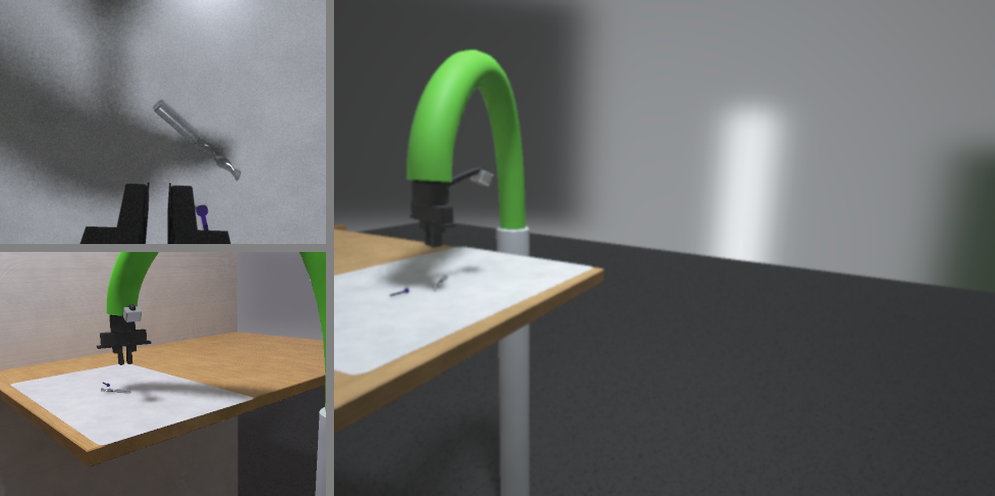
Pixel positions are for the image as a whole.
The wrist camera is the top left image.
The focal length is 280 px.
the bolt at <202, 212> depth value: 22.1cm
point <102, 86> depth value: 18.7cm
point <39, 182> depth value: 22.1cm
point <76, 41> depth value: 17.5cm
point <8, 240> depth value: 24.8cm
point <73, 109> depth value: 19.4cm
